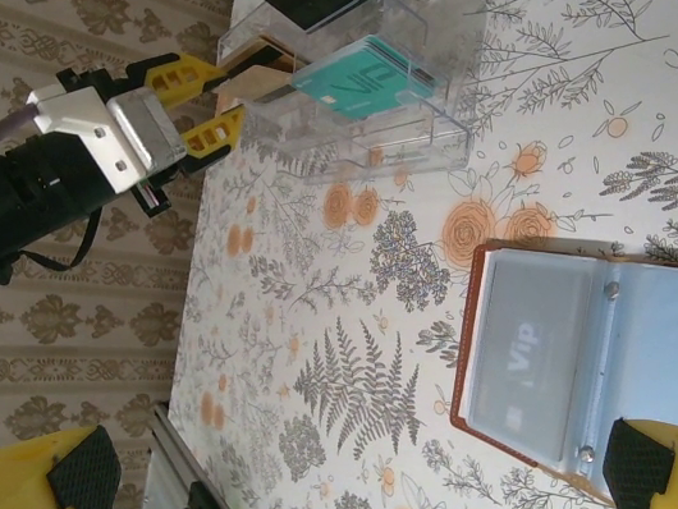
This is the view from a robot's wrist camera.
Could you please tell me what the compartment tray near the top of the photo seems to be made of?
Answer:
It seems to be made of clear, transparent plastic.
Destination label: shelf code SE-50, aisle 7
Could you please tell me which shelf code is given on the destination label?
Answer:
The shelf code on the label is SE-50.
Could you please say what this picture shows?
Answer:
It shows a robot gripper with yellow fingers reaching toward a clear tray of cards on a floral-patterned surface, with an open card holder lying nearby.
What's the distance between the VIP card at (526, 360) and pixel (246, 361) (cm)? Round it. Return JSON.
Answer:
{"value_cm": 35}
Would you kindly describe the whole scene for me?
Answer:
A surface covered in a pattern of grey plants and orange flowers holds a clear tray with teal cards and an open card holder with a brown edge and light blue inside. A black and white robot arm with yellow gripper fingers reaches in from the left, and more yellow and black fingers show at the bottom corners. Behind the surface is a brown and beige patterned background.
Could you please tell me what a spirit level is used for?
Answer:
A spirit level is used to check whether a surface is perfectly horizontal or vertical.
